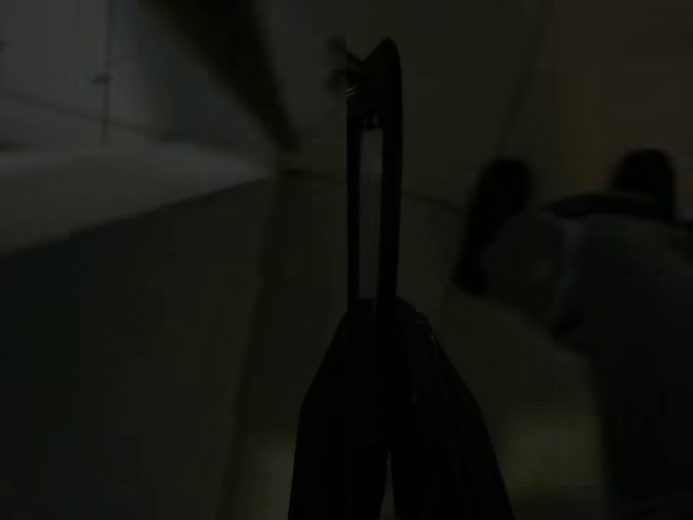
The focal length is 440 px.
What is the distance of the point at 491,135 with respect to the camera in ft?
1.94

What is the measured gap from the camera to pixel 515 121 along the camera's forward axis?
58.7 centimetres

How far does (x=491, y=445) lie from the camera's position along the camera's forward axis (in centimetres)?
7.0

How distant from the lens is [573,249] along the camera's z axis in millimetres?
258

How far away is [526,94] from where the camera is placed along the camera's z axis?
22.85 inches

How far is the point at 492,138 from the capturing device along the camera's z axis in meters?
0.59

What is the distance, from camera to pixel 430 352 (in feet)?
0.28

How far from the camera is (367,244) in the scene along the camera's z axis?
0.11 meters

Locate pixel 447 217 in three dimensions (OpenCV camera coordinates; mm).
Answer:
(133, -57, 611)

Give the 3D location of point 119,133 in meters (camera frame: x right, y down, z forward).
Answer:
(-0.329, -0.177, 0.621)

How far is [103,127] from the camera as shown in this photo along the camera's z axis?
62.2 centimetres

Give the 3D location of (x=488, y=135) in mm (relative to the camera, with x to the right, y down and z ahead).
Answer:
(184, -164, 591)
